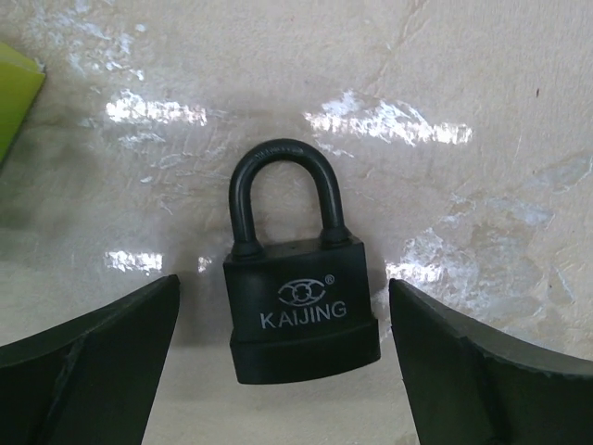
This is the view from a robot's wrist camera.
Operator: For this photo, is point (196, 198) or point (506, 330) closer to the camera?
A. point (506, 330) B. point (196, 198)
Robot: B
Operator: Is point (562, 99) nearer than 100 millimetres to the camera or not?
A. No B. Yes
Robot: A
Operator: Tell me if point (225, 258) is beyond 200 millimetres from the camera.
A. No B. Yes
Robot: A
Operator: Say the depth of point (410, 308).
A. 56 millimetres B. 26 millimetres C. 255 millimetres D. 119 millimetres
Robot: D
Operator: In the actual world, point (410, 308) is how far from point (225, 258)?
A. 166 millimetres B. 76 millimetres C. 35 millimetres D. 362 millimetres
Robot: B
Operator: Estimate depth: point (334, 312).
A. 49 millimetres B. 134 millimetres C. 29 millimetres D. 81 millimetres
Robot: B
